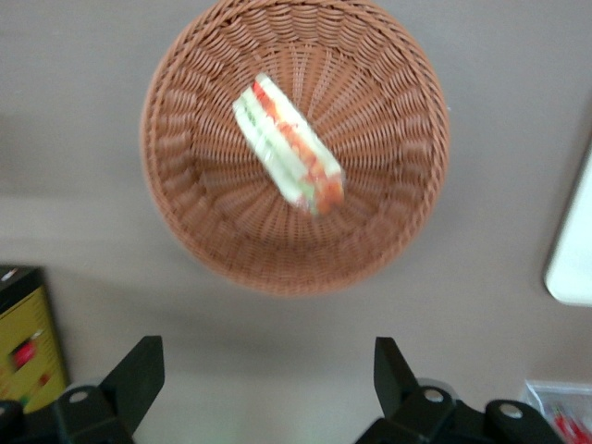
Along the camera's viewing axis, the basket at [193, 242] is 37.7 centimetres out.
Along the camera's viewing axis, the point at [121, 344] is 48.6 centimetres out.
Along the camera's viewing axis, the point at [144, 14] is 35.1 centimetres out.
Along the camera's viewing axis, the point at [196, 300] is 46.0 centimetres out.
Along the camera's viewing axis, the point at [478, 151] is 38.8 centimetres out.
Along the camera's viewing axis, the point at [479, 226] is 41.7 centimetres out.
